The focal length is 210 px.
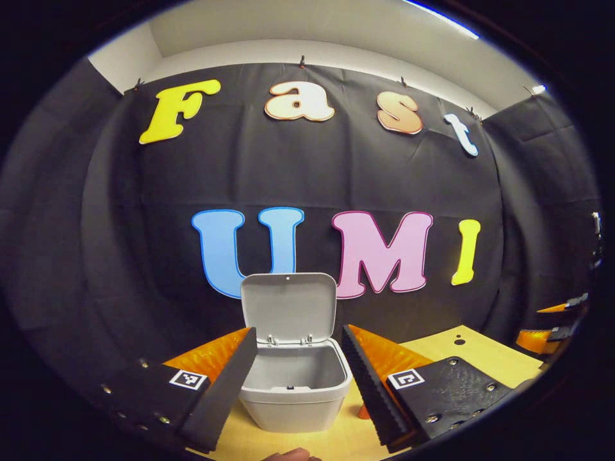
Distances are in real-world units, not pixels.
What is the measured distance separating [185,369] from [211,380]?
1.8 cm

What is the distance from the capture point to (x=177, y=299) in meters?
0.56

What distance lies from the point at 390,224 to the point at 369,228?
0.250ft

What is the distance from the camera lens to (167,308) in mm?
555

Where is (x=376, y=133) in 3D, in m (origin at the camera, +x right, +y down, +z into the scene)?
(0.244, -0.384, 0.614)

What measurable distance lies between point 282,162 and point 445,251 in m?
0.67

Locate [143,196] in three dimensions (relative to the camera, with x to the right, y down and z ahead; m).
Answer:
(-0.549, -0.136, 0.518)

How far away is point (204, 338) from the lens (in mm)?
582

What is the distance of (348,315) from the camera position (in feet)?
2.08

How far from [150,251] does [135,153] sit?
0.41 metres

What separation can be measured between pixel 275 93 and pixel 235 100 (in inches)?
5.74

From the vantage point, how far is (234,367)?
0.283 feet

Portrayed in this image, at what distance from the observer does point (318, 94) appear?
589 mm

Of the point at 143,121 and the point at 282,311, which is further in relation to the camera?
the point at 143,121

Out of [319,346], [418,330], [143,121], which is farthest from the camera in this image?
[418,330]

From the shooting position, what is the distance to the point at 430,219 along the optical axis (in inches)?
24.60

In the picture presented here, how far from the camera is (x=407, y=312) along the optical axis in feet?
2.14

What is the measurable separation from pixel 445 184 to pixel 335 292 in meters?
0.62

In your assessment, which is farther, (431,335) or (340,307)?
(431,335)

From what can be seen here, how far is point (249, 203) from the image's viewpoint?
57.6cm

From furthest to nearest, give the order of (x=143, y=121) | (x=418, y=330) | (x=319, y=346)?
1. (x=418, y=330)
2. (x=143, y=121)
3. (x=319, y=346)

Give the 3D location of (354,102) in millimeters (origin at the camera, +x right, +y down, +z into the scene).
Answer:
(182, -540, 611)

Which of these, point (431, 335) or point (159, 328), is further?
point (431, 335)
